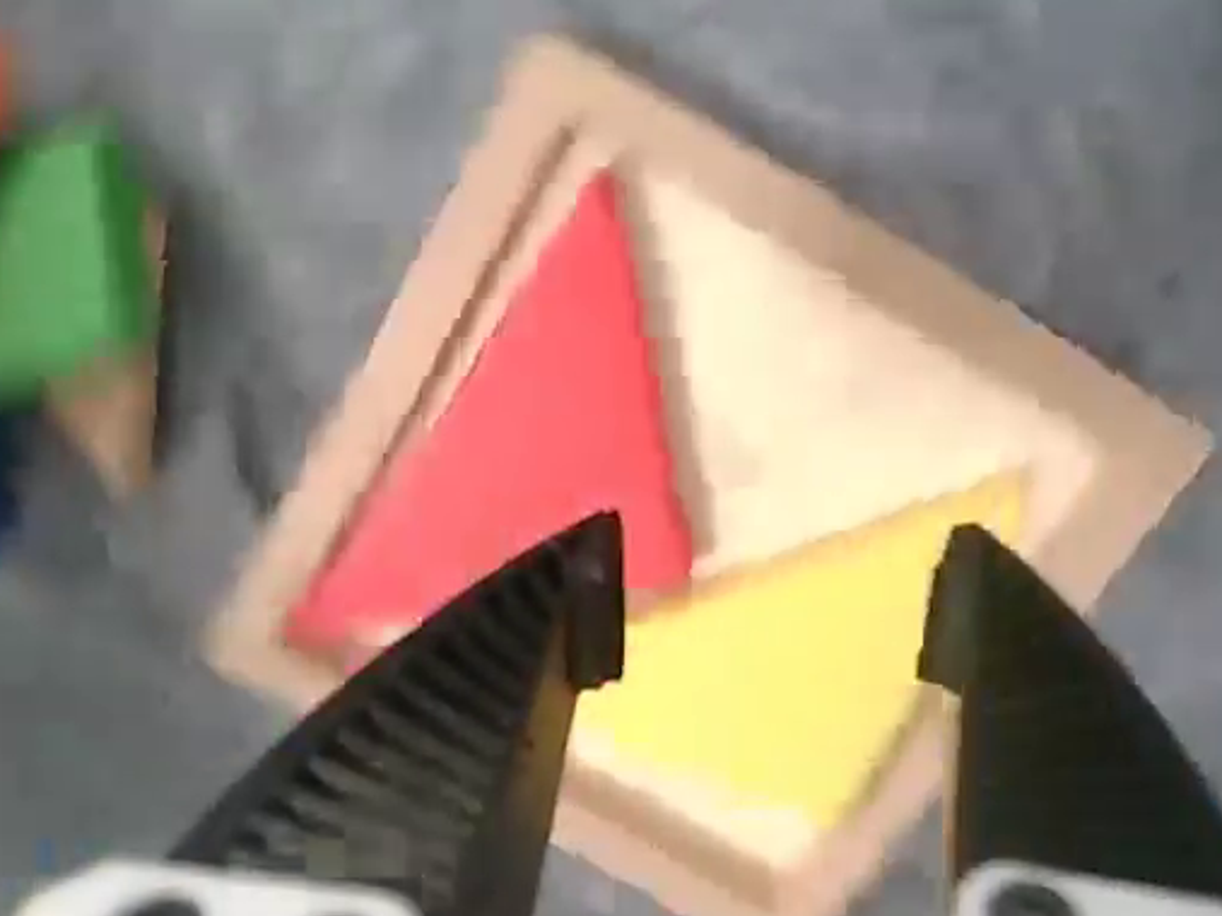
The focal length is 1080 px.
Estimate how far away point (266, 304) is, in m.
0.177
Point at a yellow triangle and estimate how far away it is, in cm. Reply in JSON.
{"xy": [765, 695], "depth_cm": 18.9}
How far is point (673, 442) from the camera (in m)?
0.179
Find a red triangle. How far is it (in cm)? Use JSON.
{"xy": [550, 435], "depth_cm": 17.3}
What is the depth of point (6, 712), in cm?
19.6
